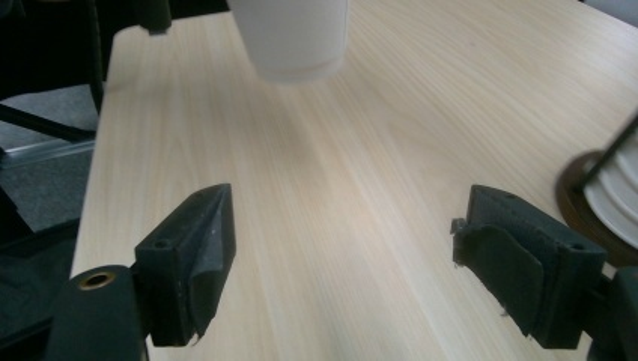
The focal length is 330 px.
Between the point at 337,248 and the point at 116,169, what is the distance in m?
0.180

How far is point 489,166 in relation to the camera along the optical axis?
24.6cm

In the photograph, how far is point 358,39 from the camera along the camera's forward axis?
1.227 feet

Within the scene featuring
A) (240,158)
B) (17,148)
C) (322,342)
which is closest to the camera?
(322,342)

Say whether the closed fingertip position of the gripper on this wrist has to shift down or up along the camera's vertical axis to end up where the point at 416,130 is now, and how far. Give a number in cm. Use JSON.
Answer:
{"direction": "up", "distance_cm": 4.9}

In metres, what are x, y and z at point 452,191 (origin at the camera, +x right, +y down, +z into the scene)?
(0.095, 0.008, 0.231)

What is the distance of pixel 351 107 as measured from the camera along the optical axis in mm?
294

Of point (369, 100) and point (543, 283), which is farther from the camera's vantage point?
point (369, 100)

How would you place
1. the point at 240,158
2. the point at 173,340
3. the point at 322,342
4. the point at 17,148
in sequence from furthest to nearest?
the point at 17,148 → the point at 240,158 → the point at 322,342 → the point at 173,340

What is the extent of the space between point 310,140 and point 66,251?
279mm

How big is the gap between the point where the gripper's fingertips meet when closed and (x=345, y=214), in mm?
109

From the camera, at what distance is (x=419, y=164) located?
248 mm

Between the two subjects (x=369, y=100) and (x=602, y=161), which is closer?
(x=602, y=161)

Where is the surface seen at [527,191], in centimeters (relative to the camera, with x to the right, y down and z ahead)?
(14.8, 0.8, 23.0)

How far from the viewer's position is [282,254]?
0.201 metres

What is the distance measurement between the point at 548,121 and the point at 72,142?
1441 millimetres

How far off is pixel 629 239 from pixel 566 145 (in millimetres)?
98

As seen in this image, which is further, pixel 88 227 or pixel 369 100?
pixel 369 100

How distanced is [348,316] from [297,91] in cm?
21.2

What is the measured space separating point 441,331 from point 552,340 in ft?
0.371

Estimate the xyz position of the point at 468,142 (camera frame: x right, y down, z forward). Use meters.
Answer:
(0.121, -0.031, 0.263)

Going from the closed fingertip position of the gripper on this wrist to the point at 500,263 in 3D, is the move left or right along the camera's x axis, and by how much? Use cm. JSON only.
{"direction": "right", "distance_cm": 3.7}

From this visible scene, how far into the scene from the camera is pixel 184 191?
0.235 m

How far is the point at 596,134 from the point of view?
0.265m

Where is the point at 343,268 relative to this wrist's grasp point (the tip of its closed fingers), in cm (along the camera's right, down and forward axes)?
(0.6, 4.6, 8.3)

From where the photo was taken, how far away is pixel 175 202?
8.98 inches

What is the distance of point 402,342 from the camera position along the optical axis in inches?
6.64
